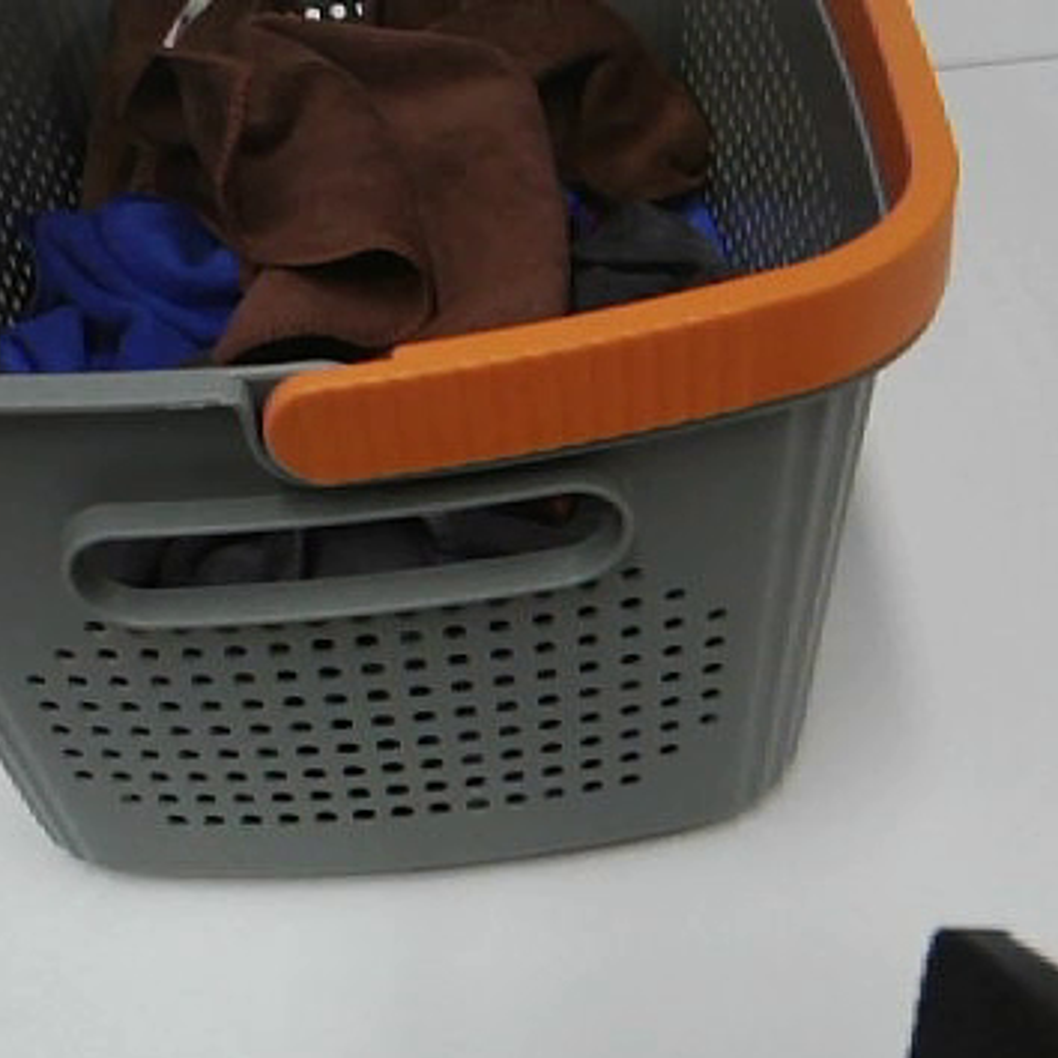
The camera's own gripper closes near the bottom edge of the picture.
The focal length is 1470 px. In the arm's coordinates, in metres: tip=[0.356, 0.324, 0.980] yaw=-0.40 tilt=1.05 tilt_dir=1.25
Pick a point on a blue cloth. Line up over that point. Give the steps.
Blue cloth: pixel (135, 285)
Spot straight below the gripper: below the image
Gap right in the image ≈ -0.109 m
Gap up in the image ≈ 0.345 m
Image right, in the arm's axes = (cos(yaw), sin(yaw)) = (cos(-0.40), sin(-0.40)) = (0.921, -0.389)
Image up, in the arm's axes = (-sin(yaw), cos(yaw)) = (0.389, 0.921)
Move = gap right × image right + gap up × image up = -0.109 × (0.921, -0.389) + 0.345 × (0.389, 0.921) = (0.034, 0.360) m
New position = tip + move = (0.356, 0.324) + (0.034, 0.360) = (0.390, 0.684) m
Distance to move = √(0.034² + 0.360²) = 0.362 m
Lined up before the move (within 0.02 m)? 0.362 ≥ 0.02, so no
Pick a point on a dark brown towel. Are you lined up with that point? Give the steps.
Dark brown towel: pixel (375, 165)
Spot straight below the gripper: below the image
Gap right in the image ≈ -0.026 m
Gap up in the image ≈ 0.344 m
Image right, in the arm's axes = (cos(yaw), sin(yaw)) = (cos(-0.40), sin(-0.40)) = (0.921, -0.389)
Image up, in the arm's axes = (-sin(yaw), cos(yaw)) = (0.389, 0.921)
Move = gap right × image right + gap up × image up = -0.026 × (0.921, -0.389) + 0.344 × (0.389, 0.921) = (0.110, 0.327) m
New position = tip + move = (0.356, 0.324) + (0.110, 0.327) = (0.466, 0.651) m
Distance to move = √(0.110² + 0.327²) = 0.345 m
Lined up (within 0.02 m)? 0.345 ≥ 0.02, so no
